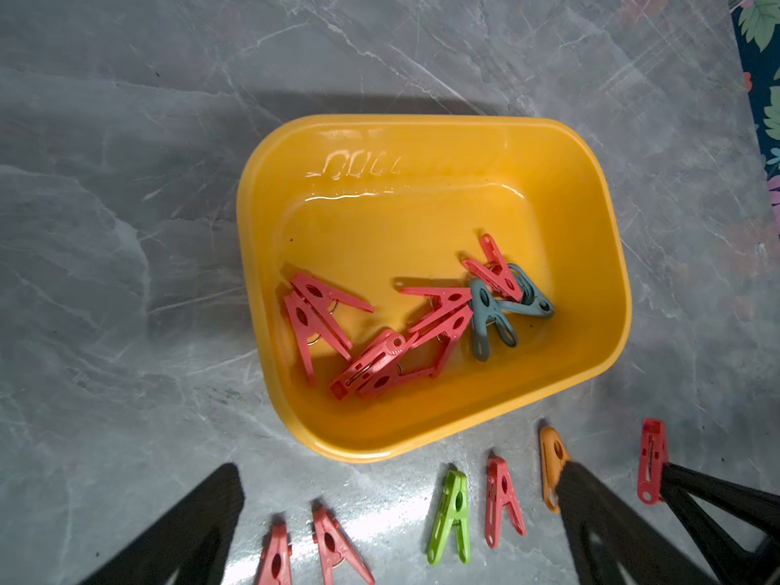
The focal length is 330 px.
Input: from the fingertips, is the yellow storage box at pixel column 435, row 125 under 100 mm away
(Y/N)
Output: N
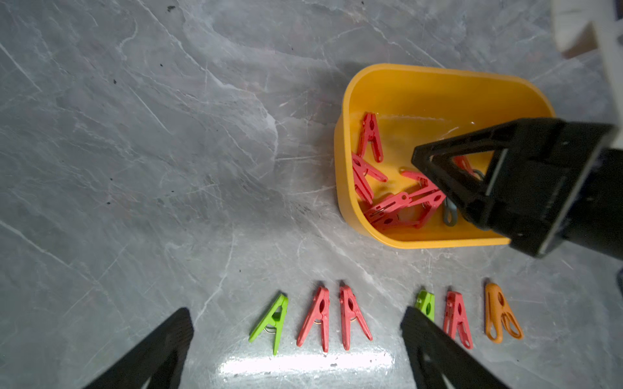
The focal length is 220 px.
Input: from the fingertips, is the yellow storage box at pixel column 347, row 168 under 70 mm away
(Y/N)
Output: N
